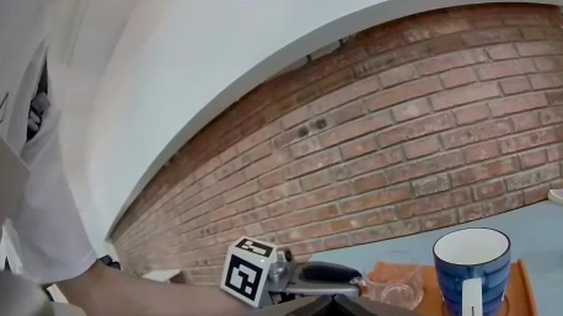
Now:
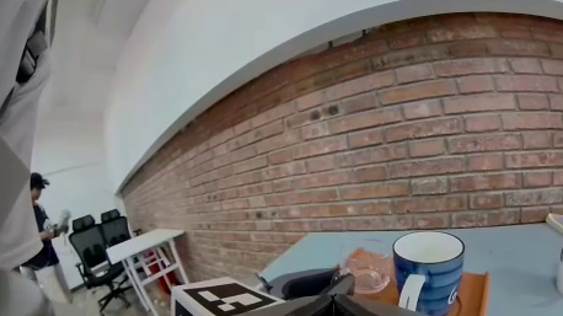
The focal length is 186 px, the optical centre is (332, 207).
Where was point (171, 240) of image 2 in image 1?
[168, 281]
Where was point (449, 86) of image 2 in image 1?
[433, 83]
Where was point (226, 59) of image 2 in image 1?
[204, 85]
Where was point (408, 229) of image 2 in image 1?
[417, 232]
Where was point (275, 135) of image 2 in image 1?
[264, 158]
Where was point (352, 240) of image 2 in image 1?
[361, 254]
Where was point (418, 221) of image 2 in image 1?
[426, 223]
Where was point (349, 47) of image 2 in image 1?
[329, 58]
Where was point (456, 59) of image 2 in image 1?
[436, 56]
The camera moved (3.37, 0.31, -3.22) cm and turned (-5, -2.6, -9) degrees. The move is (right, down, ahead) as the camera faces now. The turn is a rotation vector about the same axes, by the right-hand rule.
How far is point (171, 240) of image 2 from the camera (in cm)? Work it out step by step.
In image 1: (168, 281)
Lens distortion: too large to triangulate
Depth by eye ≈ 116.9 cm
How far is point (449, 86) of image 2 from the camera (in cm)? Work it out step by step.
In image 1: (433, 83)
Lens distortion: too large to triangulate
Depth by eye ≈ 43.8 cm
